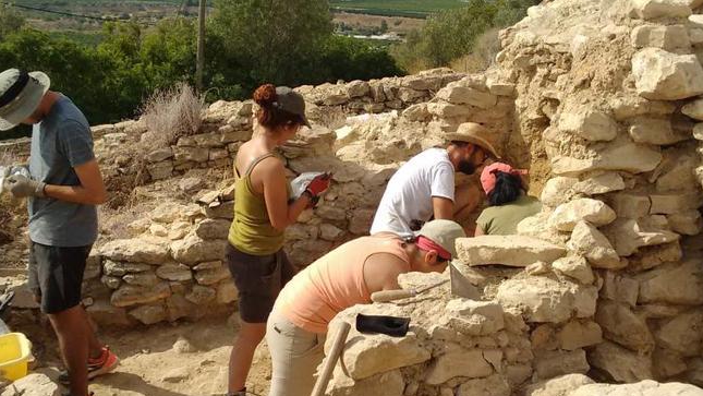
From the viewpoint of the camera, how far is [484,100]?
7.00m

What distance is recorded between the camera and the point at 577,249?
4.22m

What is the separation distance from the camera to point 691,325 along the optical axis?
4.37 meters

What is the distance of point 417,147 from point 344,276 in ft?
12.7

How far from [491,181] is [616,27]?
1314mm

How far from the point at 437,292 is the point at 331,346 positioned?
0.69 meters

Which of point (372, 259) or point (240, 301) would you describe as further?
point (240, 301)

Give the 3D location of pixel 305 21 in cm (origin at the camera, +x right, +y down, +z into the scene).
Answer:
(-138, -538, 2419)

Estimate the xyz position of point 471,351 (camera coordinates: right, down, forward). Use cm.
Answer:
(58, 74, 373)

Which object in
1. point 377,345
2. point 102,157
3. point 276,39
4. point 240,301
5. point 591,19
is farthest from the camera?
point 276,39

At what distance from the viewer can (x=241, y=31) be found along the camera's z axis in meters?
23.5

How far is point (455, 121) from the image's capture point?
736 cm

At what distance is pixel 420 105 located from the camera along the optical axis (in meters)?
8.31

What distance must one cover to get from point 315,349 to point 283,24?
20956 millimetres

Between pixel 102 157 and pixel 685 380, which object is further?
pixel 102 157

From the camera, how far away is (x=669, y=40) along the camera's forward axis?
4443 mm

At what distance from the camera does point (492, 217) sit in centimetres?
519

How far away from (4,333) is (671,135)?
404cm

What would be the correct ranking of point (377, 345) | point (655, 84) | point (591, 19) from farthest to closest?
1. point (591, 19)
2. point (655, 84)
3. point (377, 345)

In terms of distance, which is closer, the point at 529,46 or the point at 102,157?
the point at 529,46

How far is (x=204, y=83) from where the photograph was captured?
2184cm

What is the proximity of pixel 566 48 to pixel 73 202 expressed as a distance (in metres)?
3.64

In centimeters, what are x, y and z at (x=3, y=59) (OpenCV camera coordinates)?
(-856, -341, 1993)
